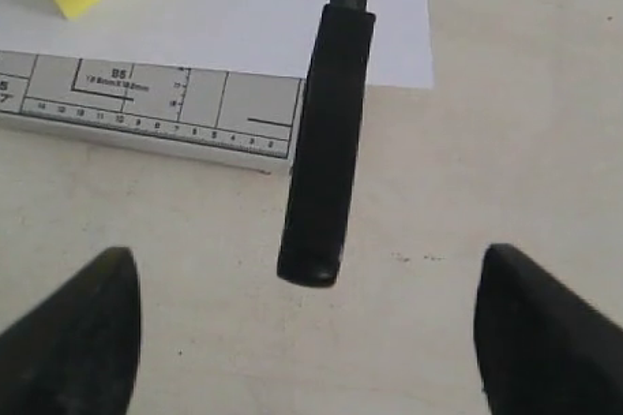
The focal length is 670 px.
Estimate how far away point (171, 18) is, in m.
0.373
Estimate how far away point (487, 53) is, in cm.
41.2
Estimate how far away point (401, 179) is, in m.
0.388
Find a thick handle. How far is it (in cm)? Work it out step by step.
Pixel: (325, 161)
Edges: (297, 142), (355, 151)
Apparent size = √((355 - 297)² + (151 - 142)²) = 59 px
Actual size ≈ 1.8 cm
Distance from the camera = focal length × actual size / apparent size = 670 × 1.8 / 59 = 20.4 cm
